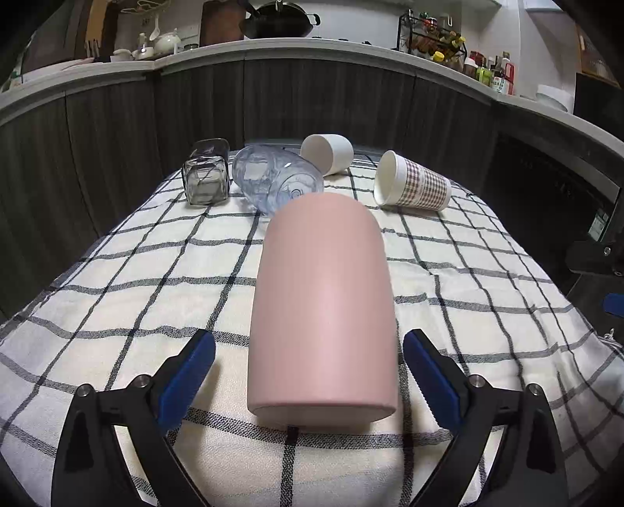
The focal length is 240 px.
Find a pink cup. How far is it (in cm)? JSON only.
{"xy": [323, 324], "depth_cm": 7.9}
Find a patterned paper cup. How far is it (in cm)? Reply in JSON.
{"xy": [401, 182], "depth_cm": 25.5}
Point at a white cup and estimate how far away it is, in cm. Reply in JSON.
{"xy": [330, 152], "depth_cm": 31.6}
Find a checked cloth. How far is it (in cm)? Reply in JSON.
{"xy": [176, 270], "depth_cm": 17.8}
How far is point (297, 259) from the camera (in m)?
0.10
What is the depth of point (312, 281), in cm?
9.1
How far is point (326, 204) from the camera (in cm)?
12.0
